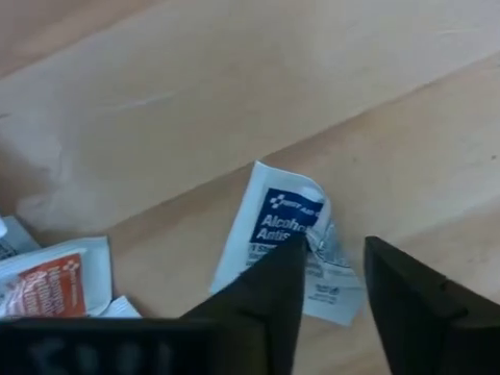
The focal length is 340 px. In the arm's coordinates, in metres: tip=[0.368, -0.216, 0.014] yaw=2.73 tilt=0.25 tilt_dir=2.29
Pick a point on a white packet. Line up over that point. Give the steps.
White packet: at (285, 206)
Spot straight below the gripper: (329, 249)
Offset right in the image ~ -0.014 m
Offset up in the image ~ 0.018 m
Image right, in the arm's axes = (cos(yaw), sin(yaw)) = (cos(2.73), sin(2.73)) = (-0.916, 0.400)
Image up, in the arm's axes = (-sin(yaw), cos(yaw)) = (-0.400, -0.916)
Move = offset right * image right + offset up * image up = -0.014 * (-0.916, 0.400) + 0.018 * (-0.400, -0.916) = (0.006, -0.022) m
Target = tip + move = (0.368, -0.216) + (0.006, -0.022) = (0.374, -0.238) m
Length of the move = sqrt(0.006**2 + (-0.022)**2) = 0.023 m
Lined up to begin with (within 0.02 m)? 0.023 >= 0.02, so no
